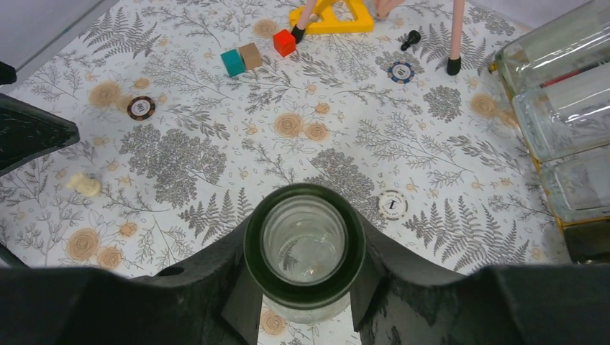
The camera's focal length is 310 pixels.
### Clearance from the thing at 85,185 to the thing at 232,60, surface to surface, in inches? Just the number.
9.0

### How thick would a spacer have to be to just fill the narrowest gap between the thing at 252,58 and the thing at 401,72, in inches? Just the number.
7.5

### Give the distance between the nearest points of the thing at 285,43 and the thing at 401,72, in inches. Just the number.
5.7

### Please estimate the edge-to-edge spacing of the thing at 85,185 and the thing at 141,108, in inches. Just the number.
4.0

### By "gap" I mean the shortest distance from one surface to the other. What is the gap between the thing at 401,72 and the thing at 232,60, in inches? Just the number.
8.5

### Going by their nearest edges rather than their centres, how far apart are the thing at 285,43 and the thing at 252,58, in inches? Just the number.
1.1

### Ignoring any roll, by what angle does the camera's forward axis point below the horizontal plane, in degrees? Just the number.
69

